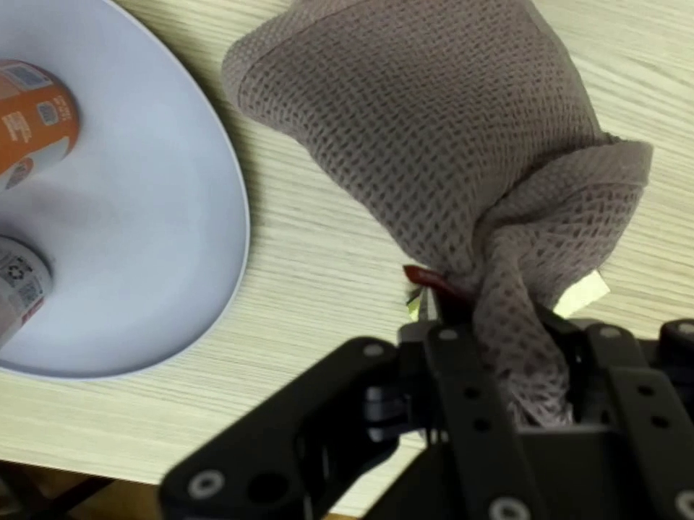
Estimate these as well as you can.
Query: Between pixel (655,38) and pixel (293,239), what's closest to the camera?
Result: pixel (655,38)
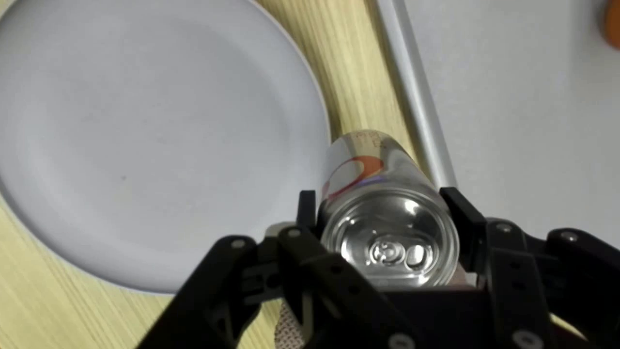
Query: Between pixel (490,153) and the silver soda can seen at (387,237), what's closest to the camera?
Result: the silver soda can seen at (387,237)
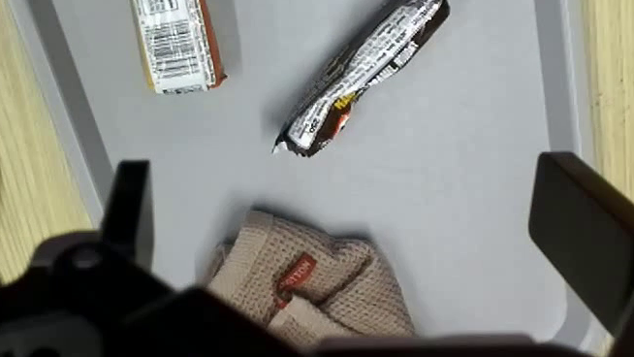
Query: Between pixel (2,101) and pixel (496,252), what's closest to the camera?
Result: pixel (2,101)
